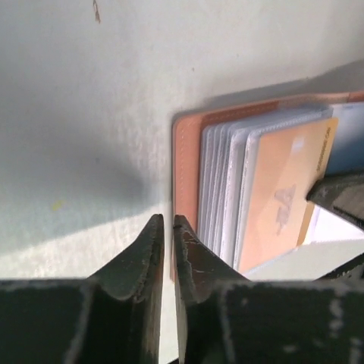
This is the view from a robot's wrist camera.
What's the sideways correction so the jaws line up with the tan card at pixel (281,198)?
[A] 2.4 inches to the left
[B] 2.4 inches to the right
B

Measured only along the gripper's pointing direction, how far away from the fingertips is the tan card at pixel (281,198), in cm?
2.3 centimeters

